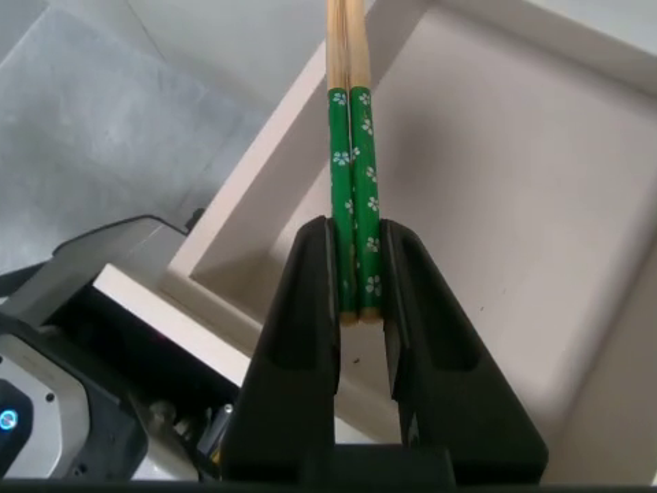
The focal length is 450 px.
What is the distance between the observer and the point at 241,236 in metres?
0.377

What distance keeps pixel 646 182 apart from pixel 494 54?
20.6cm

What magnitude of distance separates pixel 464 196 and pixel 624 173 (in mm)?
161

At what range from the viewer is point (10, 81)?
0.976 meters

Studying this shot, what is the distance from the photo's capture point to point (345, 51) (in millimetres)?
154

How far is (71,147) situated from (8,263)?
0.272 meters

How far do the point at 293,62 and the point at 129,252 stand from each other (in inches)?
13.44

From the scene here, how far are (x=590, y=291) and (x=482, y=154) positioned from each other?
0.568ft

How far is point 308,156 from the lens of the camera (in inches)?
16.37

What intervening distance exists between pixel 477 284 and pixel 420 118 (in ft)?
0.610

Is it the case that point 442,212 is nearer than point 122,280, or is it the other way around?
point 122,280

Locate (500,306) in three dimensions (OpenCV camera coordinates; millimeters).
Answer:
(169, 59, 445)

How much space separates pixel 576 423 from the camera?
1.274 feet

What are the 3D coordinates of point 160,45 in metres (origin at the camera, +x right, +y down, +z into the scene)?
(-0.288, -0.343, 0.759)

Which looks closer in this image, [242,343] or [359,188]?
[359,188]

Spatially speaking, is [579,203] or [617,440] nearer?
[617,440]

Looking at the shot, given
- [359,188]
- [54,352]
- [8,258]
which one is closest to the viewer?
[359,188]

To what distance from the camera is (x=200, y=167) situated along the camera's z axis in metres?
0.892

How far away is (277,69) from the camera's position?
0.602 meters

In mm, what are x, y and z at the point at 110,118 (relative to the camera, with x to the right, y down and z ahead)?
(-463, -271, 938)

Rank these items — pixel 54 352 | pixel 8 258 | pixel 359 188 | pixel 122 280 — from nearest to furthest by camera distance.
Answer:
pixel 359 188, pixel 122 280, pixel 54 352, pixel 8 258

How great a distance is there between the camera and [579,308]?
1.442ft

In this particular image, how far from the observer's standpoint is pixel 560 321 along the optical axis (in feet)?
1.438
